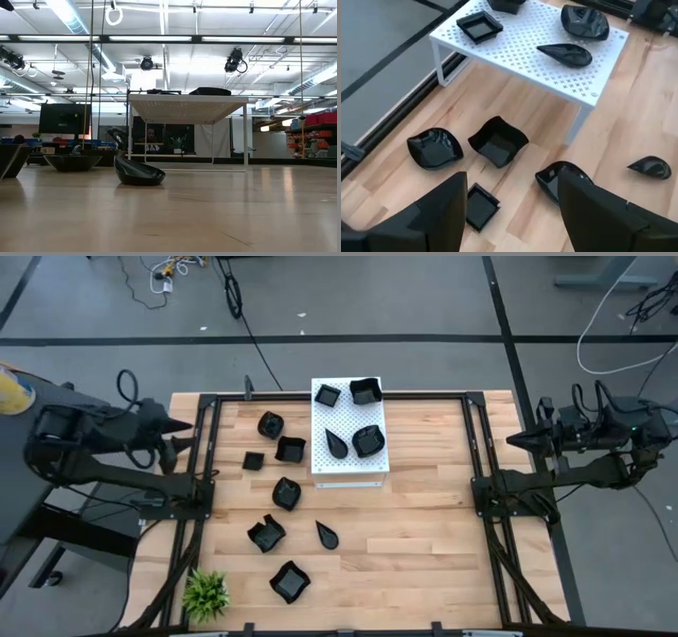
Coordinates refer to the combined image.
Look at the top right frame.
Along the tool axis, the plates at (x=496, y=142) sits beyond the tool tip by 0.350 m.
